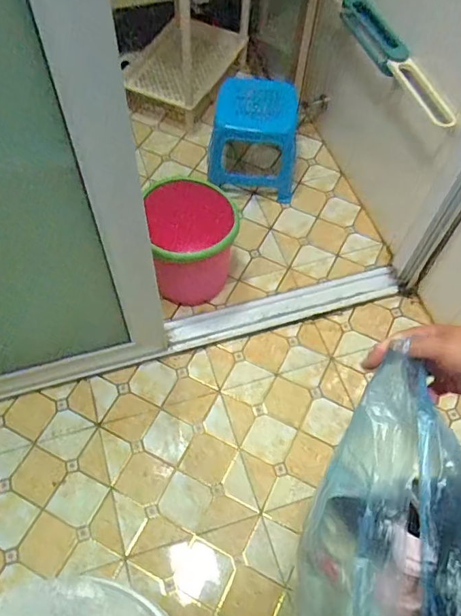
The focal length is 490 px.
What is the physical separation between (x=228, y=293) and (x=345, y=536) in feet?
3.034

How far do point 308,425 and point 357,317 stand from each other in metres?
0.351

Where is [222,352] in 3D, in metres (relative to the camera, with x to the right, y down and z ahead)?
(-0.022, 0.118, 1.258)

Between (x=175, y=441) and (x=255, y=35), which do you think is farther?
(x=255, y=35)

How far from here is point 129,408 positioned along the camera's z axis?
1.176 meters

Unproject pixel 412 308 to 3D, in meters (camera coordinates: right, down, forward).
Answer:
(0.496, 0.002, 1.338)

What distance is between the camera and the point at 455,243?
1.170 meters

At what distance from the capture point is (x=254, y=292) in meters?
1.372

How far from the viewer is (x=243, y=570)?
0.984 meters

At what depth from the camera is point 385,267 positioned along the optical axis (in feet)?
4.589

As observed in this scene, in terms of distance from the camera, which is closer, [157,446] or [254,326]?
[157,446]

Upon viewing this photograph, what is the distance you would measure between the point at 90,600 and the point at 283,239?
1114mm

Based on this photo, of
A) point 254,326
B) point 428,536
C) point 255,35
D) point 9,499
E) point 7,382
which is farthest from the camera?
point 255,35

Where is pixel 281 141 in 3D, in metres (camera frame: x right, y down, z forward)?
(0.145, -0.476, 1.426)

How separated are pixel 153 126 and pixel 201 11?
0.777 metres

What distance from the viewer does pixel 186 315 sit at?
4.329 feet

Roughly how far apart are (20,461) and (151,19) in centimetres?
160.2

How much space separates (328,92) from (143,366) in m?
1.074

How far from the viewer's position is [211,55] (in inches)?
72.83

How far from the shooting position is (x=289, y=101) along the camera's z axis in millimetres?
1493

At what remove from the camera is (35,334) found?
3.473ft

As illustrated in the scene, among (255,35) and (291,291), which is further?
(255,35)

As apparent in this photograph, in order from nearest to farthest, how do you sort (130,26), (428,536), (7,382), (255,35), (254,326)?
(428,536) → (7,382) → (254,326) → (130,26) → (255,35)
